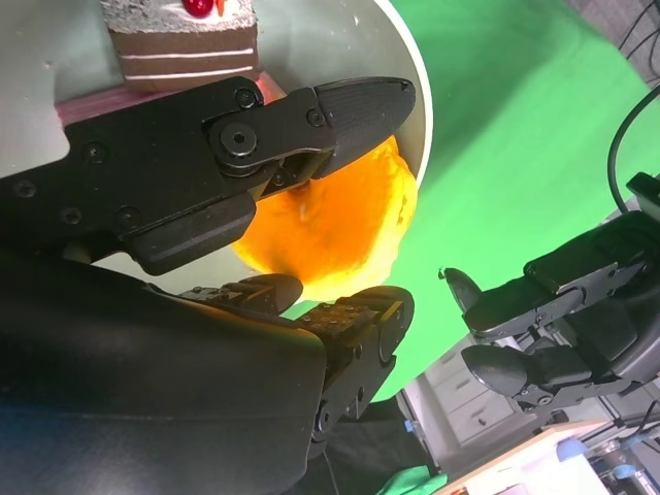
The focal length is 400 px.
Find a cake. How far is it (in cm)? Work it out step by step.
Location: (186, 46)
Edge pixels: (113, 45), (256, 45)
Apparent size = 256 - 113 = 143 px
Real size: about 5.9 cm
Depth = focal length * real size / apparent size = 400 * 5.9 / 143 = 16.5 cm
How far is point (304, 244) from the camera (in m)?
0.196
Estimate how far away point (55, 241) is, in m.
0.063
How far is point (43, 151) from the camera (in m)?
0.189
